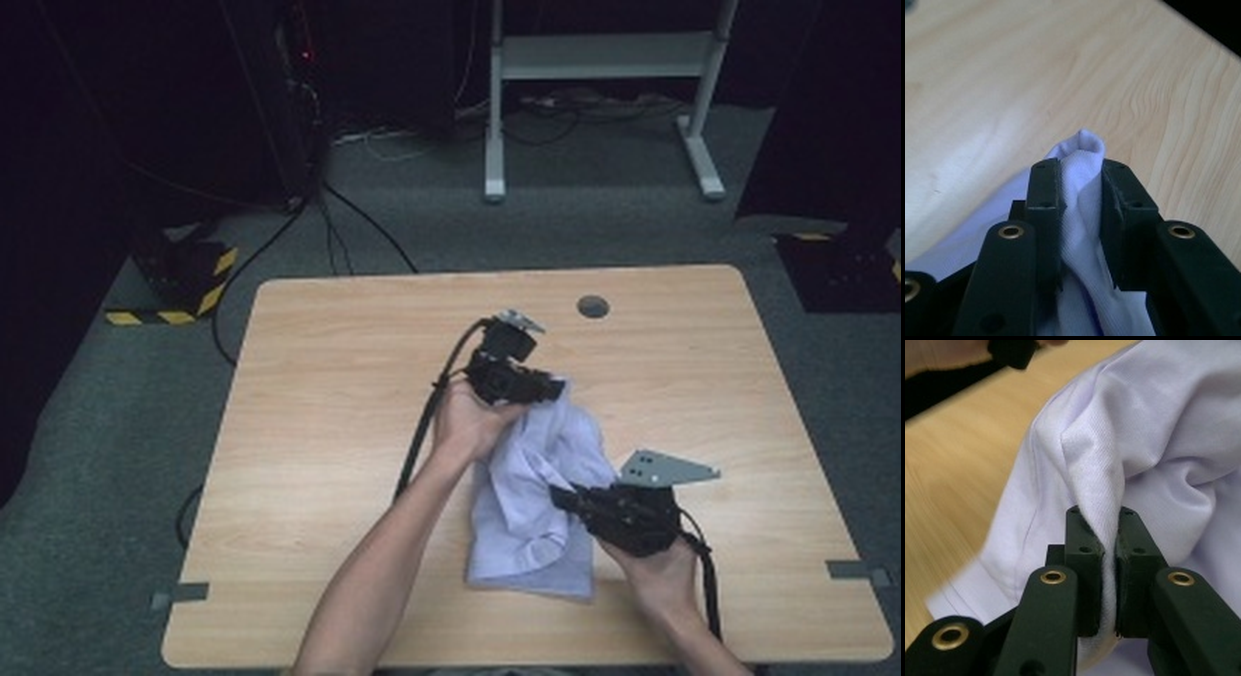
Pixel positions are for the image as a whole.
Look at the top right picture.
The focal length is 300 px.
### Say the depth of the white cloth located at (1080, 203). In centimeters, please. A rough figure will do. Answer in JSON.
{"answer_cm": 10}

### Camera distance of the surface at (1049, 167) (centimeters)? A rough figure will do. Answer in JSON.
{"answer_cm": 11}

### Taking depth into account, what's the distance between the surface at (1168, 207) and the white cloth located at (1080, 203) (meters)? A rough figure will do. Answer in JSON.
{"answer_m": 0.16}

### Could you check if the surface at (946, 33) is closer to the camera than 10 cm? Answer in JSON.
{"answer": false}

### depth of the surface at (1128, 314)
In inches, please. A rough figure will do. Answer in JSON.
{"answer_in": 3}

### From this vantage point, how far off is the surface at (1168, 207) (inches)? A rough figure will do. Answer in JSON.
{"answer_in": 10}

